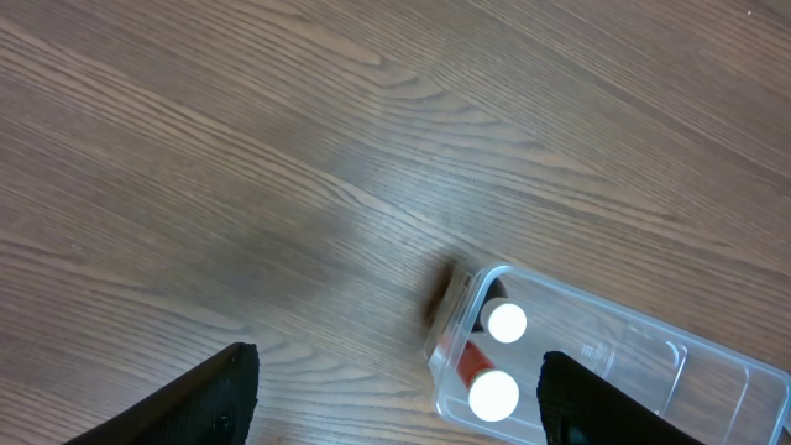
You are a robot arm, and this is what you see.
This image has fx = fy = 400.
Check the distance from my fingertips to the white cap located at <492, 388>. That's about 20.2 centimeters.
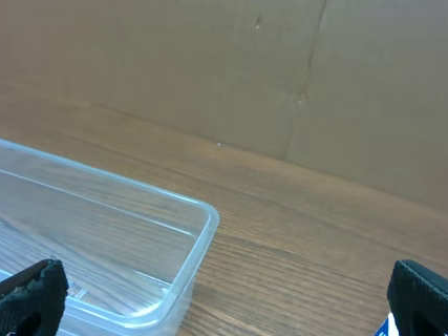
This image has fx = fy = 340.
Check the distance from my fingertips to the container located at <0, 207>. That's about 36.4 centimeters.
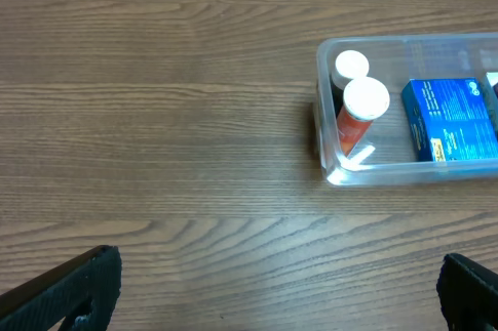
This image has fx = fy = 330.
Check the distance from my fingertips to the blue box located at <452, 127>. That's about 33.2 centimeters.
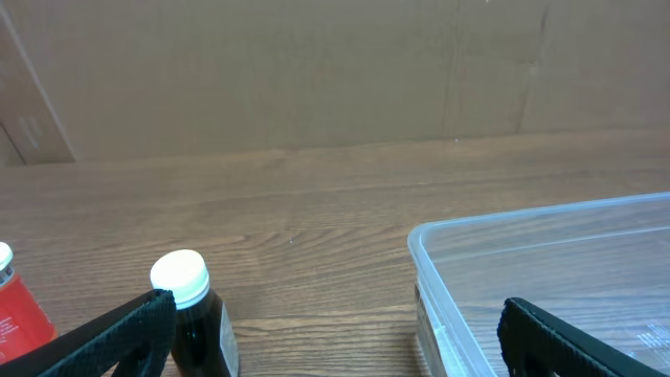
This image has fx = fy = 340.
Check the distance from my fingertips to the container located at <576, 257>. That's about 26.6 centimeters.
